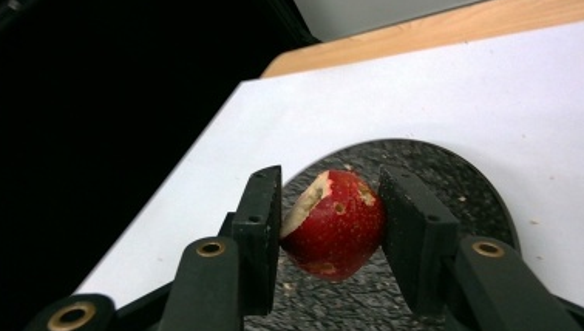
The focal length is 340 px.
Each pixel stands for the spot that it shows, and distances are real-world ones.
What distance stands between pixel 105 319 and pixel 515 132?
0.820 ft

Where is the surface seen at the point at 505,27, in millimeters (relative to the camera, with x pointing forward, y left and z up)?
(290, -190, 123)

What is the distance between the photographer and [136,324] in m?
0.06

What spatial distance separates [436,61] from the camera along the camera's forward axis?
31.5 centimetres

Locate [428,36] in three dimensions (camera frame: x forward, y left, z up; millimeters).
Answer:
(354, -147, 139)

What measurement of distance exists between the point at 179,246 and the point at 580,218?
0.38 meters

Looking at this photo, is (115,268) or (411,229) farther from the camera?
(115,268)

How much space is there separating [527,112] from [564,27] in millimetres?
84

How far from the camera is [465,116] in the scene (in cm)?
25.4

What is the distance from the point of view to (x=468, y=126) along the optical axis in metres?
0.25

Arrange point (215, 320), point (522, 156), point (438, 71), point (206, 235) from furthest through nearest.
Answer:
point (206, 235) > point (438, 71) > point (522, 156) > point (215, 320)

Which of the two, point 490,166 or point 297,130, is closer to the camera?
point 490,166

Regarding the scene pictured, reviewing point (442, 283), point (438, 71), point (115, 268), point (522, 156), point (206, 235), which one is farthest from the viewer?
point (115, 268)

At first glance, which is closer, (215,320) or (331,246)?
(215,320)

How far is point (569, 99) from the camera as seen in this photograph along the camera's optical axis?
0.687 feet

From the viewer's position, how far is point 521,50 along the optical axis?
25.8 centimetres

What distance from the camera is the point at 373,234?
9.1 centimetres

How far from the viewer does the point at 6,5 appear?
71.7 centimetres

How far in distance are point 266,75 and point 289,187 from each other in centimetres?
33.5

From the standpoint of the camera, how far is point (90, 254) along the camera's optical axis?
2.948 feet

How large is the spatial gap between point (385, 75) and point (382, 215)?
0.955 ft

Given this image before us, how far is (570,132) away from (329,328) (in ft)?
0.63

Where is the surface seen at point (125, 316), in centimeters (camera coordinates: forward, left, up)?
(6.2, 3.1, -2.8)
